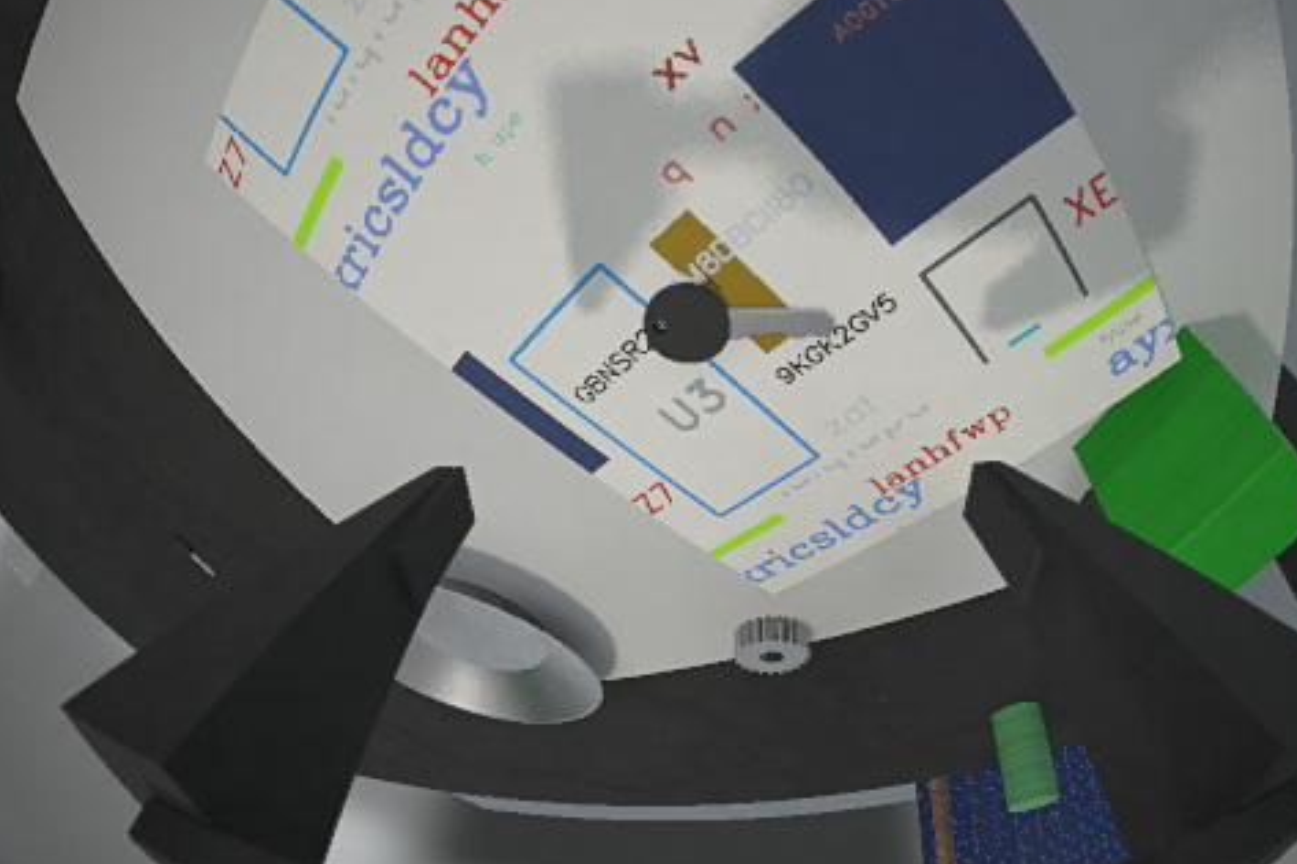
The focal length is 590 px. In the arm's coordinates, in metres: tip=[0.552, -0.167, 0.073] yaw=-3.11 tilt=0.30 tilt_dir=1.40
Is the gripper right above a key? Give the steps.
Key: at (717, 322)
Where the gripper would land: (731, 330)
Gap right in the image ≈ -0.004 m
Gap up in the image ≈ 0.003 m
Image right, in the arm's axes = (cos(yaw), sin(yaw)) = (cos(-3.11), sin(-3.11)) = (-1.000, -0.032)
Image up, in the arm's axes = (-sin(yaw), cos(yaw)) = (0.032, -1.000)
Move = gap right * image right + gap up * image up = -0.004 * (-1.000, -0.032) + 0.003 * (0.032, -1.000) = (0.004, -0.003) m
New position = tip + move = (0.552, -0.167) + (0.004, -0.003) = (0.556, -0.170) m
Length of the move = sqrt(0.004^2 + (-0.003)^2) = 0.005 m
Lined up (within 0.02 m)? 0.005 < 0.02, so yes
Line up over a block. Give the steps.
Block: at (1202, 470)
Where the gripper would land: (731, 330)
Gap right in the image ≈ 0.132 m
Gap up in the image ≈ -0.019 m
Image right, in the arm's axes = (cos(yaw), sin(yaw)) = (cos(-3.11), sin(-3.11)) = (-1.000, -0.032)
Image up, in the arm's axes = (-sin(yaw), cos(yaw)) = (0.032, -1.000)
Move = gap right * image right + gap up * image up = 0.132 * (-1.000, -0.032) + (-0.019) * (0.032, -1.000) = (-0.133, 0.015) m
New position = tip + move = (0.552, -0.167) + (-0.133, 0.015) = (0.419, -0.152) m
Length of the move = sqrt((-0.133)^2 + 0.015^2) = 0.134 m
Lined up to begin with (within 0.02 m)? 0.134 >= 0.02, so no
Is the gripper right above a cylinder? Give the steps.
Cylinder: at (1024, 758)
Where the gripper would land: (731, 330)
Gap right in the image ≈ 0.183 m
Gap up in the image ≈ -0.276 m
Image right, in the arm's axes = (cos(yaw), sin(yaw)) = (cos(-3.11), sin(-3.11)) = (-1.000, -0.032)
Image up, in the arm's axes = (-sin(yaw), cos(yaw)) = (0.032, -1.000)
Move = gap right * image right + gap up * image up = 0.183 * (-1.000, -0.032) + (-0.276) * (0.032, -1.000) = (-0.192, 0.270) m
New position = tip + move = (0.552, -0.167) + (-0.192, 0.270) = (0.360, 0.103) m
Length of the move = sqrt((-0.192)^2 + 0.270^2) = 0.331 m
Lined up (within 0.02 m)? 0.331 >= 0.02, so no
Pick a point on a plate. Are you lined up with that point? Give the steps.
Plate: at (494, 659)
Where the gripper would land: (731, 330)
Gap right in the image ≈ -0.131 m
Gap up in the image ≈ -0.215 m
Image right, in the arm's axes = (cos(yaw), sin(yaw)) = (cos(-3.11), sin(-3.11)) = (-1.000, -0.032)
Image up, in the arm's axes = (-sin(yaw), cos(yaw)) = (0.032, -1.000)
Move = gap right * image right + gap up * image up = -0.131 * (-1.000, -0.032) + (-0.215) * (0.032, -1.000) = (0.124, 0.219) m
New position = tip + move = (0.552, -0.167) + (0.124, 0.219) = (0.676, 0.052) m
Length of the move = sqrt(0.124^2 + 0.219^2) = 0.252 m
Lined up (within 0.02 m)? 0.252 >= 0.02, so no
